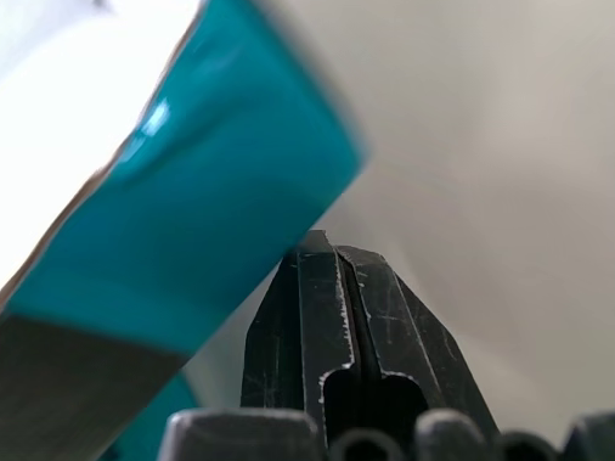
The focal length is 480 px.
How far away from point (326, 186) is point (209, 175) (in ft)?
0.06

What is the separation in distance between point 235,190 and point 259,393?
0.087 ft

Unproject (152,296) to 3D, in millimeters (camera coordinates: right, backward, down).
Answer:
(-21, -65, 9)

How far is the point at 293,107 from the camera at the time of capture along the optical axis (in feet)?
0.21

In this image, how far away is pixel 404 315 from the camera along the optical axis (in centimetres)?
6.7

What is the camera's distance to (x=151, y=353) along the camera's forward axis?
0.07 m

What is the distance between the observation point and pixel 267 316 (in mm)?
69

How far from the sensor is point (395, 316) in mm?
66

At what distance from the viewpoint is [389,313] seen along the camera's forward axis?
67 millimetres

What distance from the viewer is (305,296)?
6.8 centimetres

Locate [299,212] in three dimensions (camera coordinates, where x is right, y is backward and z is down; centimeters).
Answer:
(-0.1, -7.3, -0.3)

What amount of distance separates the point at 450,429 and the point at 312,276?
2.8 cm

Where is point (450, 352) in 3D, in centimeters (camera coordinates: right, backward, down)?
(1.9, -6.4, 1.6)

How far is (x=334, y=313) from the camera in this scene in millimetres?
65

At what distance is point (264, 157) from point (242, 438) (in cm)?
3.5

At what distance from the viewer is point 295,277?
2.85 inches
